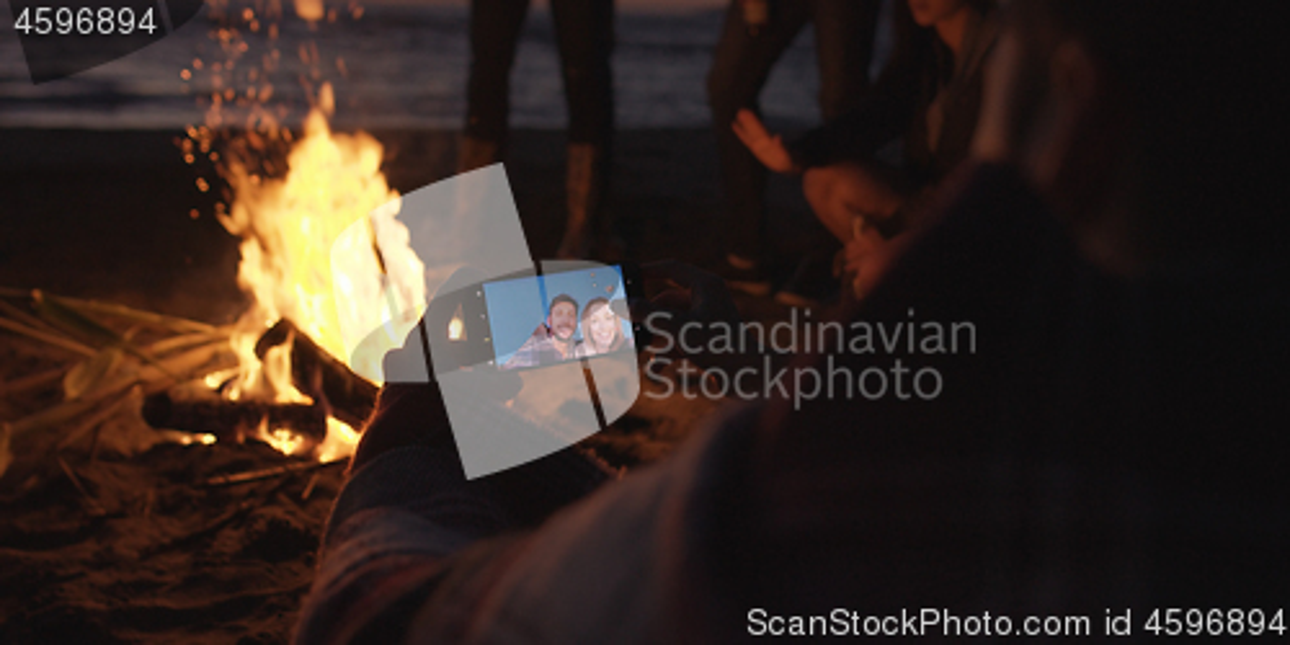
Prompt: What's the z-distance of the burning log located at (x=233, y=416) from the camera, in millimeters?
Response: approximately 2621 mm

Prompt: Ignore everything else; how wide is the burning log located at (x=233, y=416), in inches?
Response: approximately 4.0 in

